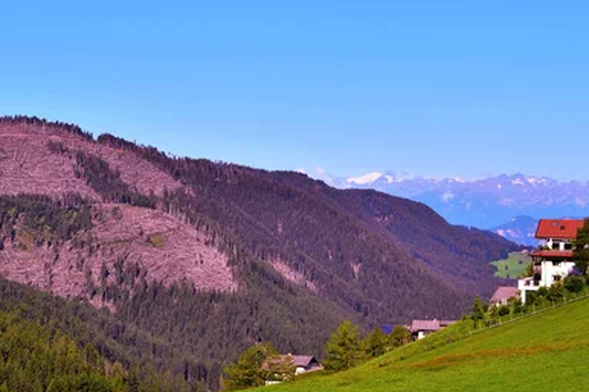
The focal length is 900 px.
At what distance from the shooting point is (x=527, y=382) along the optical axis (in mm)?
67692

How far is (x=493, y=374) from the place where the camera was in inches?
2916

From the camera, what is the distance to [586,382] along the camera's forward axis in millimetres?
63294

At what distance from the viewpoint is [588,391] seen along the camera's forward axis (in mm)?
60114

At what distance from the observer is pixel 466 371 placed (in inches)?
3126

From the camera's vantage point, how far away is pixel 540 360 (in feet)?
251

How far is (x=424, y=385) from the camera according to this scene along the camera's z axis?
75806mm

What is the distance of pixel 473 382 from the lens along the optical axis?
237ft

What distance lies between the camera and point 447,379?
3006 inches

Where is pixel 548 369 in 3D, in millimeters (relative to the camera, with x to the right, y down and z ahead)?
(20102, 13766, 71109)
